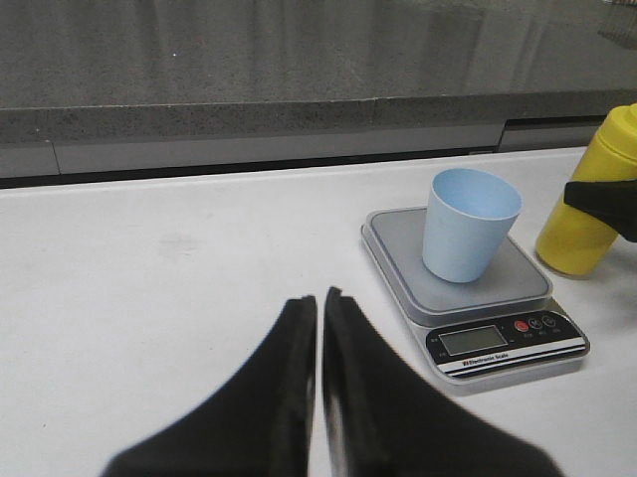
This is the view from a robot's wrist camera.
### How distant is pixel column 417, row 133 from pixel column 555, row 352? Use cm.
35.9 cm

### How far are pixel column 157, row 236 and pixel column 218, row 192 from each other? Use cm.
I get 10.1 cm.

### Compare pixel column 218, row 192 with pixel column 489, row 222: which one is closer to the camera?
Pixel column 489, row 222 is closest.

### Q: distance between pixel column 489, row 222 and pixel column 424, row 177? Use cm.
About 28.2 cm, straight-line.

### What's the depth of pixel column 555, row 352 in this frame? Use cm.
Somewhere near 40.8 cm.

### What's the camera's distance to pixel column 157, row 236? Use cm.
Depth: 51.2 cm.

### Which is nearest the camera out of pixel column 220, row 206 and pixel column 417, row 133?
Going with pixel column 220, row 206.

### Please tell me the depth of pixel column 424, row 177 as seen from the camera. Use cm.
65.5 cm or so.

